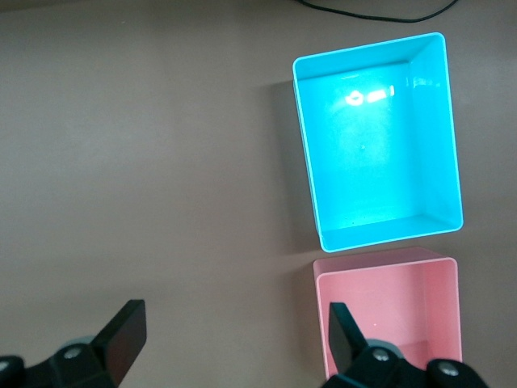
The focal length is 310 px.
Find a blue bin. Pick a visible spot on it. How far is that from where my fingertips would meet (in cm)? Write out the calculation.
Where the fingertips would meet: at (239, 309), depth ≈ 16.4 cm
Blue bin: at (375, 138), depth ≈ 59.5 cm
Ahead = object depth - fingertip depth = 59.5 - 16.4 = 43.1 cm
Right of the fingertips ≈ 23.0 cm
Down from the fingertips ≈ -16.8 cm
Straight-line distance = √(ahead² + right² + down²) = √(43.1² + 23.0² + (-16.8)²) = 51.7 cm
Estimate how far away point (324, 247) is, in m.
0.519
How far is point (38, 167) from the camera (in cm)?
60.7
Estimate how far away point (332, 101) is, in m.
0.588
